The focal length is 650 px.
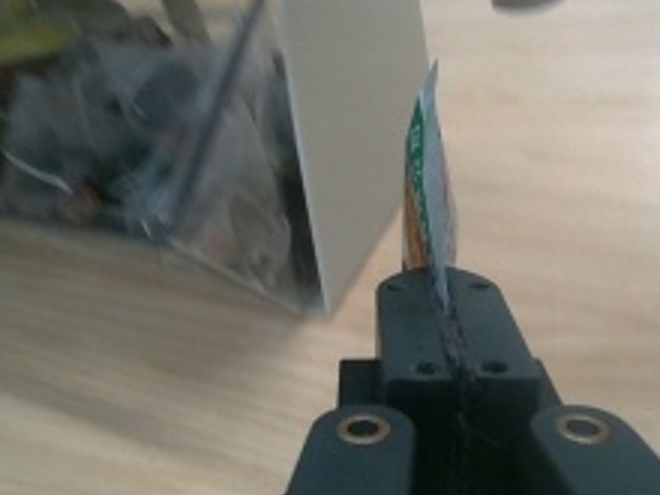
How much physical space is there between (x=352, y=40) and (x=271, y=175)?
6.4 centimetres

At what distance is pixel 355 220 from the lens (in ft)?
0.866

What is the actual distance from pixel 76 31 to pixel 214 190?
4.42 inches

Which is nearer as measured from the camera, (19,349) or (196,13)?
(196,13)

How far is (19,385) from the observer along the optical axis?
272 millimetres

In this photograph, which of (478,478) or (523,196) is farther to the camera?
(523,196)

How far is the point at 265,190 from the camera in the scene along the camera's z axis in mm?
223

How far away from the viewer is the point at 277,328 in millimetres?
259

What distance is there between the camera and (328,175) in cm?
24.1

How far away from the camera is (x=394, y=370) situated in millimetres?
82

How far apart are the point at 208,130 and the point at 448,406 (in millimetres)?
134

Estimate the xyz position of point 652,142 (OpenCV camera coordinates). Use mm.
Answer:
(146, -48, 288)

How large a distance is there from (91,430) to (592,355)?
0.596ft

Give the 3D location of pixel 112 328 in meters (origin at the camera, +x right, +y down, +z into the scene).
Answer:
(-0.092, 0.035, 0.284)

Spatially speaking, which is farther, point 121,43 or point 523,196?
point 523,196

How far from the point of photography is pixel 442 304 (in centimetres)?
10.8

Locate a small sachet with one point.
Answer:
[430,175]

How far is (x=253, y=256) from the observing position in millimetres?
226
